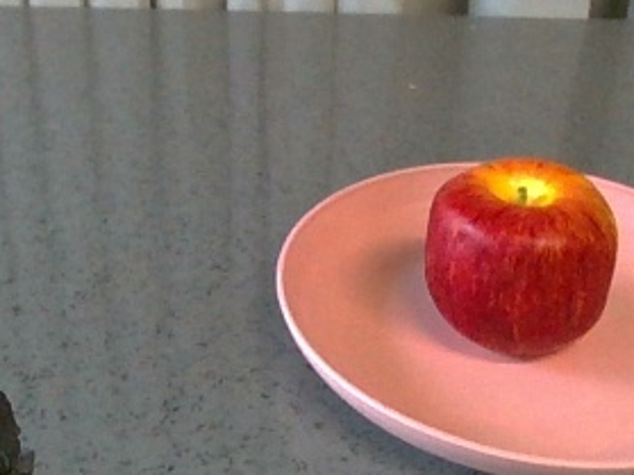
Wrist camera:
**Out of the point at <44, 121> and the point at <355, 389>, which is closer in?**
point at <355, 389>

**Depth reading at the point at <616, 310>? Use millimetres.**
367

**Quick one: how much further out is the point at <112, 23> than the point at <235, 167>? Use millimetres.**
207

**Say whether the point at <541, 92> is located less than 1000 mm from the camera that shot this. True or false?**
true

